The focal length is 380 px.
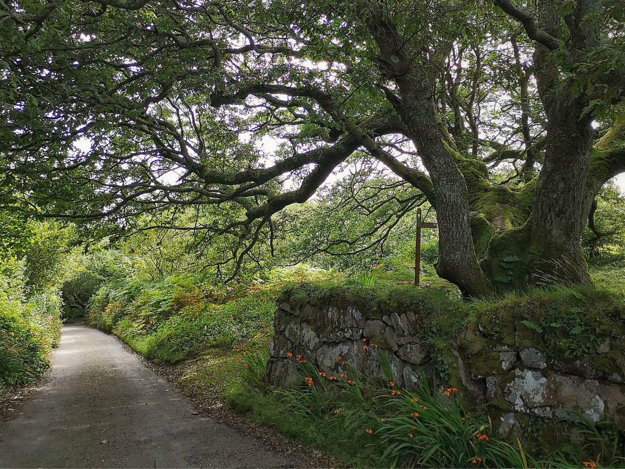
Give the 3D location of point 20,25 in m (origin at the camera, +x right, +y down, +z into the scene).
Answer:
(-3.52, -2.53, 4.90)

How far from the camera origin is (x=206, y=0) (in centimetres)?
701

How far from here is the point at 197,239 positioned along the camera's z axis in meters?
9.56

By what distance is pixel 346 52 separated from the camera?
5.86m

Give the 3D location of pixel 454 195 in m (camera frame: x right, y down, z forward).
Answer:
(2.08, -0.57, 5.44)

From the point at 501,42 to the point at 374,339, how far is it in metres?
6.19

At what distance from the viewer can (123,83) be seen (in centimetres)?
622

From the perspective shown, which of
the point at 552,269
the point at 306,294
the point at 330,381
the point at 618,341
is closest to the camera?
the point at 618,341

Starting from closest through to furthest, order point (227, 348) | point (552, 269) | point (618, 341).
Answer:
point (618, 341) < point (552, 269) < point (227, 348)

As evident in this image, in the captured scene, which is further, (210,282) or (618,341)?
(210,282)

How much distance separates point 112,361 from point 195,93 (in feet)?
28.7

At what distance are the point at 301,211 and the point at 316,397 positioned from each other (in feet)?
15.4

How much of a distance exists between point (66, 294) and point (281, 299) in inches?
1126

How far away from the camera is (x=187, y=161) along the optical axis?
752 cm

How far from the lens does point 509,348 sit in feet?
13.3

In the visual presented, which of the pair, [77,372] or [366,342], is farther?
[77,372]

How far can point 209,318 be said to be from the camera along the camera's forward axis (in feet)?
37.5

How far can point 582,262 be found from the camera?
5.03 metres

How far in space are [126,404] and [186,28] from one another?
22.8 ft

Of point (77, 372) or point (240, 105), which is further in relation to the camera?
point (77, 372)

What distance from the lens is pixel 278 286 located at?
1271cm

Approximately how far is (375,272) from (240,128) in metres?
4.74

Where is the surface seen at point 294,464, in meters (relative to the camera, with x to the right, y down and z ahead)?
(-0.21, 2.81, 4.67)
